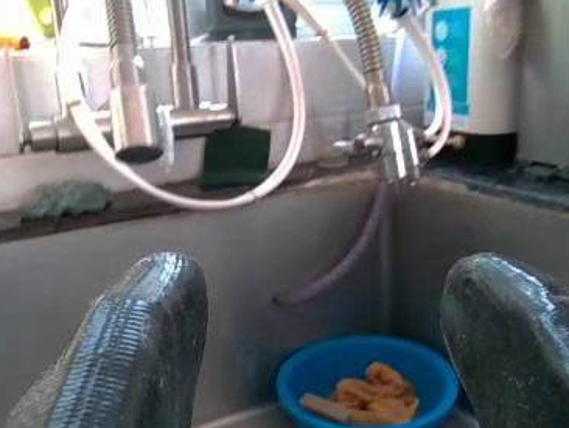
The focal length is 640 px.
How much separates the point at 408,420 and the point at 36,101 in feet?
1.379

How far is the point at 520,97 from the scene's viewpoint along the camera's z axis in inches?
22.84

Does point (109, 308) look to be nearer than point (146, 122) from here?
Yes

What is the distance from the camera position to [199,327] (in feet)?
0.327

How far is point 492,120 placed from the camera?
0.604 metres

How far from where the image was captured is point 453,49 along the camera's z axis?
2.040 feet

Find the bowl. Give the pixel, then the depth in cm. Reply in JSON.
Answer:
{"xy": [369, 399], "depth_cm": 58.2}

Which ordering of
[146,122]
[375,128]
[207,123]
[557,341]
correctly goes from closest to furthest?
[557,341], [146,122], [375,128], [207,123]

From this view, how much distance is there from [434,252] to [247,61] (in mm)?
253

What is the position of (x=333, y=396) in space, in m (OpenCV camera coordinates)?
(0.047, 0.176, 0.606)

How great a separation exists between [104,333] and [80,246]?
45.1 cm

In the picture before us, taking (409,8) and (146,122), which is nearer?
(146,122)

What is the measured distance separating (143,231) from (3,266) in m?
0.110

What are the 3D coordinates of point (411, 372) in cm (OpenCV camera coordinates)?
(12.1, 15.2, 60.3)

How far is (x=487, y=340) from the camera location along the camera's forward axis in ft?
0.283

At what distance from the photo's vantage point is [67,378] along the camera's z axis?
62mm

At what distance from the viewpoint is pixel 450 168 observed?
1.968 ft

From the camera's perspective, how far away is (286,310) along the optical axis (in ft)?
2.006
